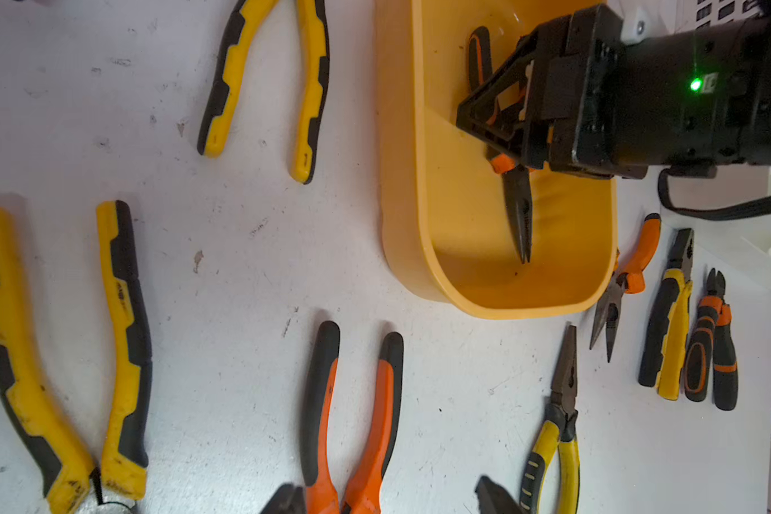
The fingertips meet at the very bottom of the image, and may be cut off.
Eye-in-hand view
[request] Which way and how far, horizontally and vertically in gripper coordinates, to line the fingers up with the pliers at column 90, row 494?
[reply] 0.126 metres to the left; 0.054 metres down
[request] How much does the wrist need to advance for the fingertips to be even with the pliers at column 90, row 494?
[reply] 0.044 metres
